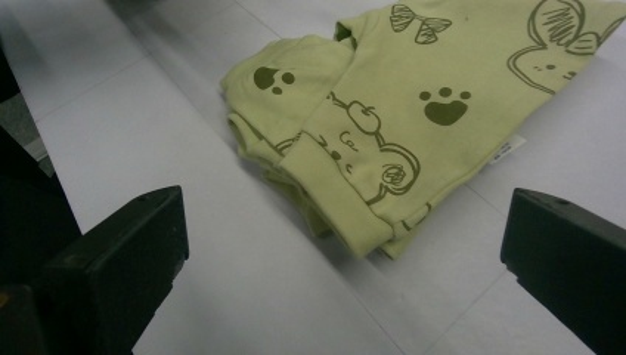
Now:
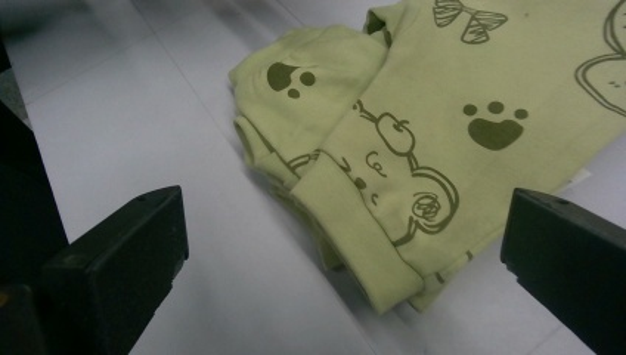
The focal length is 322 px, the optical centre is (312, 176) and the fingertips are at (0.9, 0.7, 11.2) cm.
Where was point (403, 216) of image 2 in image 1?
[374, 182]
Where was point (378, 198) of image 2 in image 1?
[352, 168]
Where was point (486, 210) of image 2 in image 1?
[441, 171]
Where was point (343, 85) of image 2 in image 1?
[318, 82]
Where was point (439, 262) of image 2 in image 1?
[404, 213]
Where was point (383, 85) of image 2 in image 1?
[351, 79]
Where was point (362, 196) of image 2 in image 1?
[338, 165]
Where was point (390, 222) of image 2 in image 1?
[363, 186]
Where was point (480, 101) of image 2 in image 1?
[433, 88]
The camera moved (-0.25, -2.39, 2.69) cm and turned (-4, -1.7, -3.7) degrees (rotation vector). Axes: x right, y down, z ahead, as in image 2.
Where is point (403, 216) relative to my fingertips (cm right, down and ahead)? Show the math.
Match in image 1: (374, 182)
Lens distortion: small
With the camera's turn undone = (374, 182) rotated by (4, 1.7, 3.7) degrees = (384, 164)
Parallax in y = 164 - 216 = -52 px
Pixels from centre = 164 - 176 = -12 px
Depth = (focal length * move down - pixels from centre * move ahead) / parallax = (322 * (-2.39) - (-12) * 2.69) / (-52) = (-769.58 - (-32.28)) / (-52) = -737.3 / (-52) = 14.2 cm
Right of the camera = (x - centre x) * depth / focal length = (403 - 312) * 14.2 / 322 = 4.0 cm
Down from the camera = (y - centre y) * depth / focal length = (216 - 176) * 14.2 / 322 = 1.8 cm
Offset = (right, down, depth) - fingertips = (4.0, 1.8, 14.2) - (0.9, 0.7, 11.2) = (3.1, 1.1, 3.0) cm
Between the fingers? no
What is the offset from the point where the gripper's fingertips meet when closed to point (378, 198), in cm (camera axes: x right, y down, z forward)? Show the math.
Match in image 1: (352, 168)
Lens distortion: small
With the camera's turn undone = (352, 168) rotated by (4, 1.7, 3.7) degrees = (363, 148)
Parallax in y = 148 - 198 = -50 px
Pixels from centre = 148 - 176 = -28 px
Depth = (focal length * move down - pixels from centre * move ahead) / parallax = (322 * (-2.39) - (-28) * 2.69) / (-50) = (-769.58 - (-75.32)) / (-50) = -694.26 / (-50) = 13.9 cm
Right of the camera = (x - centre x) * depth / focal length = (378 - 312) * 13.9 / 322 = 2.8 cm
Down from the camera = (y - centre y) * depth / focal length = (198 - 176) * 13.9 / 322 = 0.9 cm
Offset = (right, down, depth) - fingertips = (2.8, 0.9, 13.9) - (0.9, 0.7, 11.2) = (1.9, 0.2, 2.7) cm
Between the fingers? no
